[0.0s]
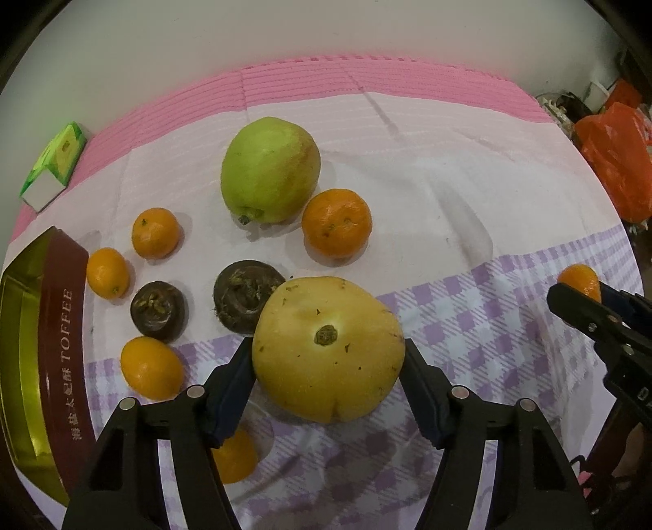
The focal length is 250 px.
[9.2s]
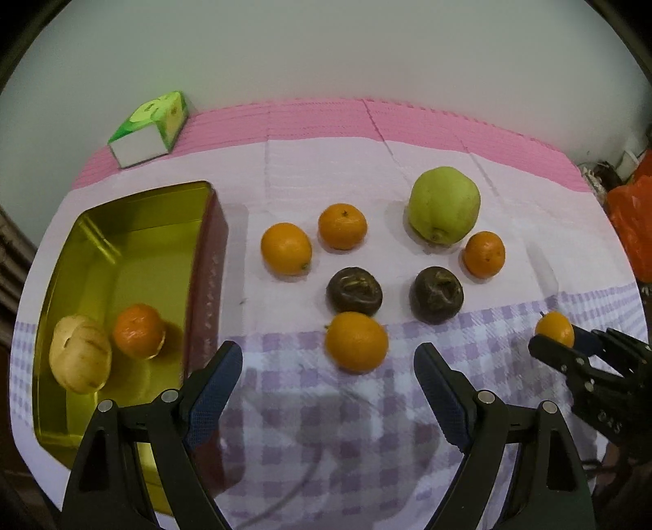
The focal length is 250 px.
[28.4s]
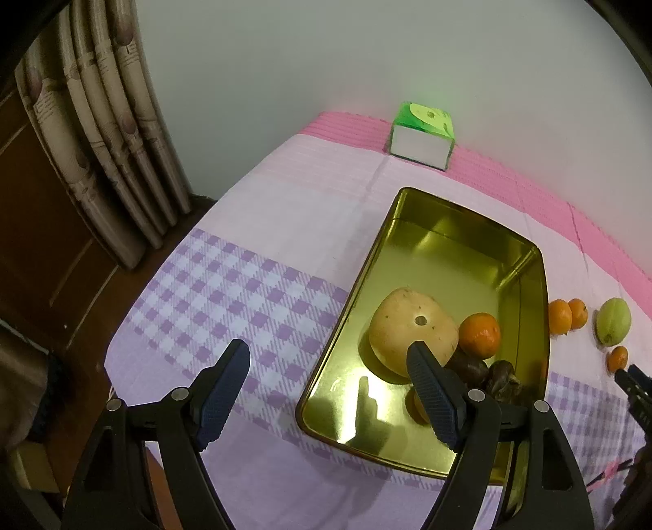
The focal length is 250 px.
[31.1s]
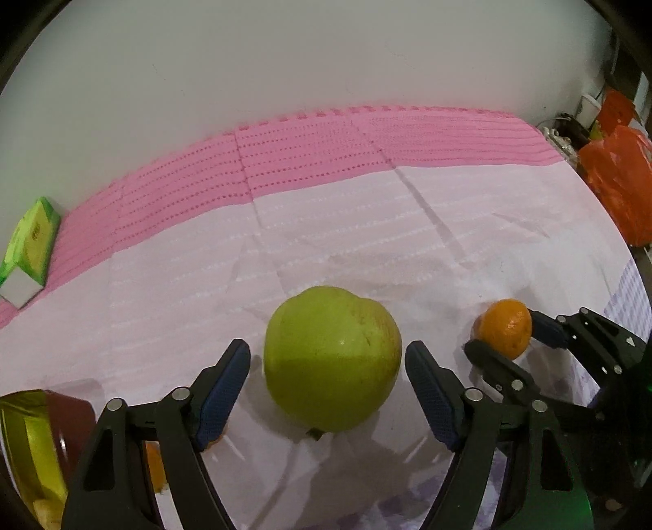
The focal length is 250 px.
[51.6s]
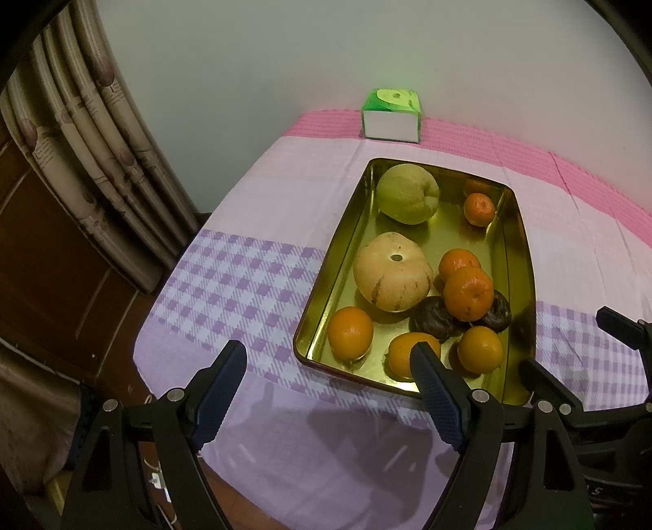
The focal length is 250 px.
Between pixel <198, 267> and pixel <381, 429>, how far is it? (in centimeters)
25.8 cm.

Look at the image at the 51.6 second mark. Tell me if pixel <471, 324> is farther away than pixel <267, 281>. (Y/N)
N.

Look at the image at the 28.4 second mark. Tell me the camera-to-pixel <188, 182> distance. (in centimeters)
90.2 cm.

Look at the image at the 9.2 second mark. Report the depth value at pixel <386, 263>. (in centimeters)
20.1 cm.

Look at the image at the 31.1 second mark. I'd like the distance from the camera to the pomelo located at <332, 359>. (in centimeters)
8.6 cm.

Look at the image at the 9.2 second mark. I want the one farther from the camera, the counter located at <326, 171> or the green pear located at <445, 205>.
The counter.

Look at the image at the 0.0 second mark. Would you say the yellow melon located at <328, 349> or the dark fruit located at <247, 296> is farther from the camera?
The dark fruit.

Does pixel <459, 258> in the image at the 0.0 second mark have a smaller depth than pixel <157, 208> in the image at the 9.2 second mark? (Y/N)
Y.

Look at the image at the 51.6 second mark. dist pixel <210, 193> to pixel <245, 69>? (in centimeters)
56.1 cm.

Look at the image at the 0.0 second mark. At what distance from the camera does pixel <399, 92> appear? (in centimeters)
25.4 cm.

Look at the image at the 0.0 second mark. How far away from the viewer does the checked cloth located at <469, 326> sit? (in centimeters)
14.3 cm.

